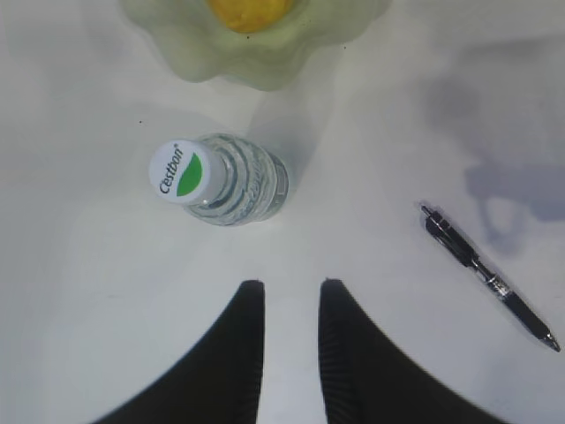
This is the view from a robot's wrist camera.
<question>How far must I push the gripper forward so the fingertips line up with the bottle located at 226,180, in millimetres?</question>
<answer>Approx. 110 mm.</answer>
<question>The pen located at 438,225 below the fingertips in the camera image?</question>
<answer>No.</answer>
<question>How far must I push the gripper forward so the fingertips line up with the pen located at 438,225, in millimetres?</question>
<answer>Approx. 213 mm.</answer>
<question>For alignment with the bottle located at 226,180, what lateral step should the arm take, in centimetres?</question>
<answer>Roughly 3.2 cm to the left.</answer>
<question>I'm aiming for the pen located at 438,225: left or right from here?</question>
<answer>Right, as far as I can tell.</answer>
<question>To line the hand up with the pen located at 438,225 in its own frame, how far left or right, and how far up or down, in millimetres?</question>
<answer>The gripper should go 119 mm to the right and 71 mm down.</answer>
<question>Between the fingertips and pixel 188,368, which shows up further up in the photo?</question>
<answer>In the photo, the fingertips appear further up.</answer>
